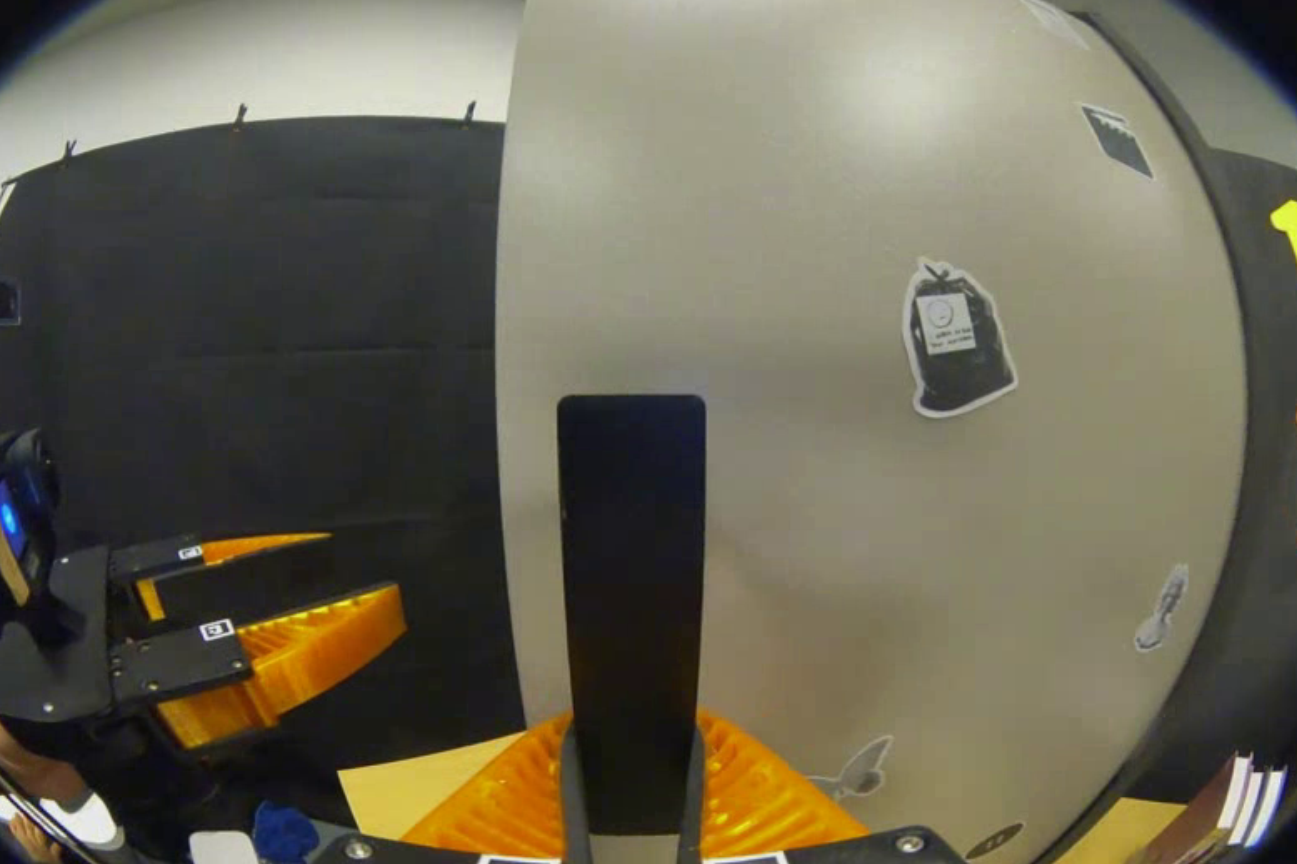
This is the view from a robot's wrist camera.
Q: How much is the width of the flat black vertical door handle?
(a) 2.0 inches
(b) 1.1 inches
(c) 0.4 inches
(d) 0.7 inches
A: (b)
